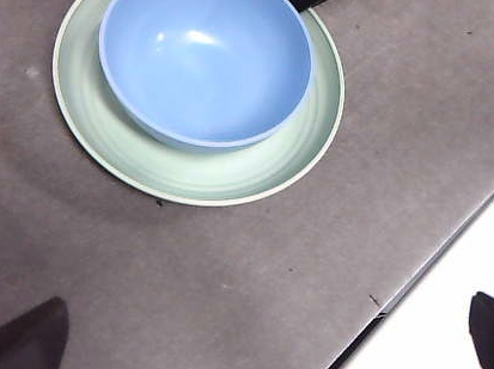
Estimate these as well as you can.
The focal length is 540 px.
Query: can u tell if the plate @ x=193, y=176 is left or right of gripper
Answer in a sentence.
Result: To bring the tool in line with the plate @ x=193, y=176, nudge it left.
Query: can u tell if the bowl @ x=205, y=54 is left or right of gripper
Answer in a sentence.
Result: To bring the tool in line with the bowl @ x=205, y=54, nudge it left.
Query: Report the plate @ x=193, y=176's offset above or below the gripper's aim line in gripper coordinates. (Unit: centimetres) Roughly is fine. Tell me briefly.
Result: It's 6 cm down in the gripper's frame.
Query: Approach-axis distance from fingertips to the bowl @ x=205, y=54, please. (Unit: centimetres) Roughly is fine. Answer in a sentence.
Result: The approach-axis offset between the TCP and the bowl @ x=205, y=54 is 31 cm.
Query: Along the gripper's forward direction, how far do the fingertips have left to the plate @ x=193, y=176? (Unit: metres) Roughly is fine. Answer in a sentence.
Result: The forward offset of the plate @ x=193, y=176 from the gripper's fingertips along the tool axis is 0.24 m.
